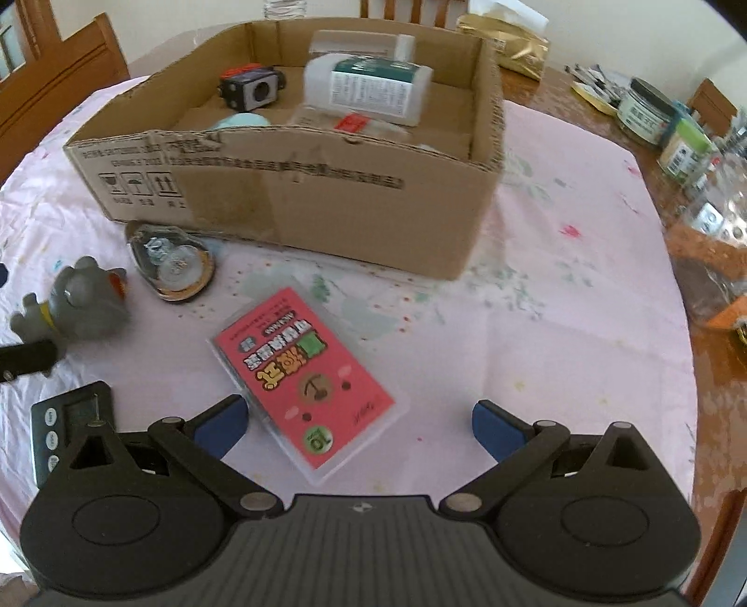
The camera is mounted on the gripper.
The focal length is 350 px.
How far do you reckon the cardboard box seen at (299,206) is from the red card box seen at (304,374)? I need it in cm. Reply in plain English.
Looks like 7.5 centimeters.
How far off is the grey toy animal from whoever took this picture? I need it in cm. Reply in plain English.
About 12.7 centimeters.
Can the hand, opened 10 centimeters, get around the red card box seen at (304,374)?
Yes
